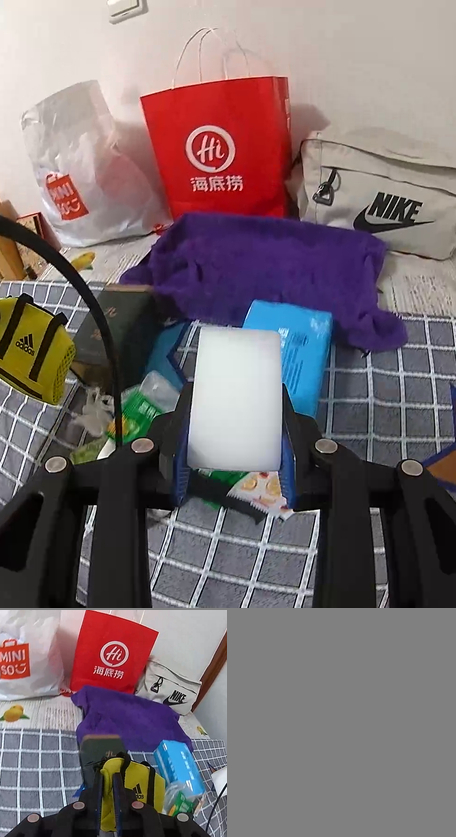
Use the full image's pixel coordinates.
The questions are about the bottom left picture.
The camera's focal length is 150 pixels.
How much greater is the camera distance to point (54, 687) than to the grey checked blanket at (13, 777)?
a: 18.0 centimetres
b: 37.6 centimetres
a

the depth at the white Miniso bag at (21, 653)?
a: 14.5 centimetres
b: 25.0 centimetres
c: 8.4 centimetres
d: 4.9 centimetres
b

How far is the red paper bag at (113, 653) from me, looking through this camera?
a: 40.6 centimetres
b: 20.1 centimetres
a

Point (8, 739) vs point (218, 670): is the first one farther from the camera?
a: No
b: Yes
a

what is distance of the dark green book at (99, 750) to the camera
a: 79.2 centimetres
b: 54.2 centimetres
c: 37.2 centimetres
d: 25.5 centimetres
d

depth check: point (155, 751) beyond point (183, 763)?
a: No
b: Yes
b

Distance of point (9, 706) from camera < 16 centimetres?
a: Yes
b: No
b

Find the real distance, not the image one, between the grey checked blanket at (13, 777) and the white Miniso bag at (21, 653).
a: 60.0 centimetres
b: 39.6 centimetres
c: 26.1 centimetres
c

